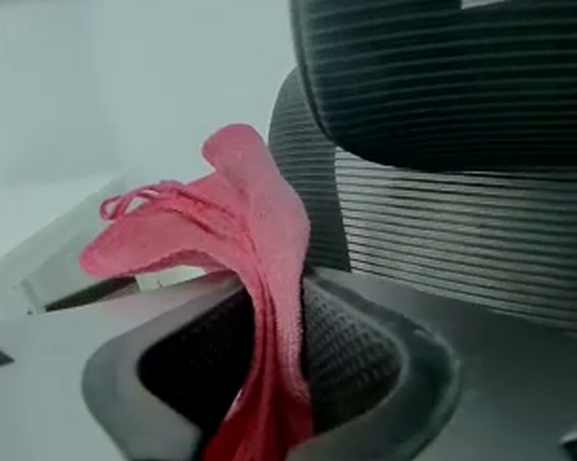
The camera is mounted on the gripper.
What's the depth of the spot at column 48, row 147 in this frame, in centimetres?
102.7
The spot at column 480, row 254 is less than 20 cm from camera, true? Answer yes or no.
yes
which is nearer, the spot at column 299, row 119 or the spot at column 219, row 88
spot at column 299, row 119
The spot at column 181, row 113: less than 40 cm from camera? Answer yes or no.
no
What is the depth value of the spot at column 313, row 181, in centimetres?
18.8
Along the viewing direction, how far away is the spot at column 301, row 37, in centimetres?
6.8
